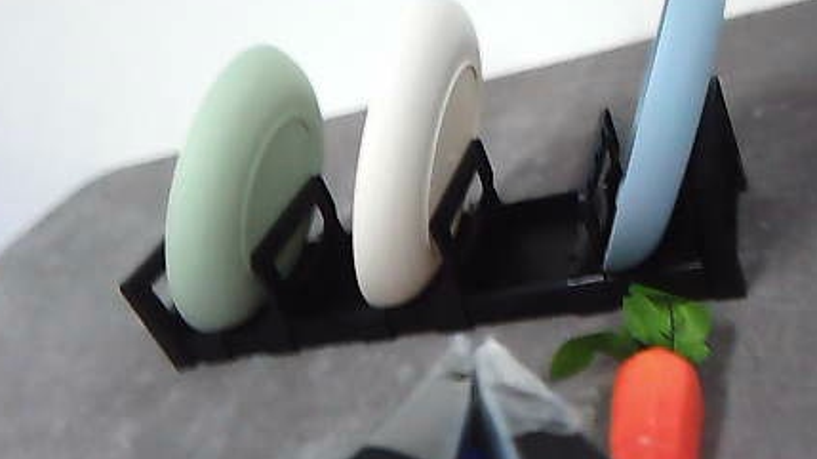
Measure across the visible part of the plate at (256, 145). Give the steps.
Actual size: about 17.8 cm
Opposite edges: (183, 314), (292, 62)
Size in the image = sqrt((292 - 183)^2 + (314 - 62)^2) = 275 px
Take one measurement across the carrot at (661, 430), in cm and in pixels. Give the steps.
Actual size: about 3.8 cm
Opposite edges: (611, 425), (700, 434)
Size in the image = sqrt((700 - 611)^2 + (434 - 425)^2) = 89 px
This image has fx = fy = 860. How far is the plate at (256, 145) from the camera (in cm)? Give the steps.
Distance = focal length * actual size / size in the image = 860 * 17.8 / 275 = 55.7 cm
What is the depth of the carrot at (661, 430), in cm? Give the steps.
Distance = focal length * actual size / size in the image = 860 * 3.8 / 89 = 36.7 cm
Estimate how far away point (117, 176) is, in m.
1.07
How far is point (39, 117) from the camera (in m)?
1.07
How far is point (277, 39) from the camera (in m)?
0.93
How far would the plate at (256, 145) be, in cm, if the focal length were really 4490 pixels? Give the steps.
Distance = focal length * actual size / size in the image = 4490 * 17.8 / 275 = 290.6 cm
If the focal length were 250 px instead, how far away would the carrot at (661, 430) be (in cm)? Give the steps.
Distance = focal length * actual size / size in the image = 250 * 3.8 / 89 = 10.7 cm
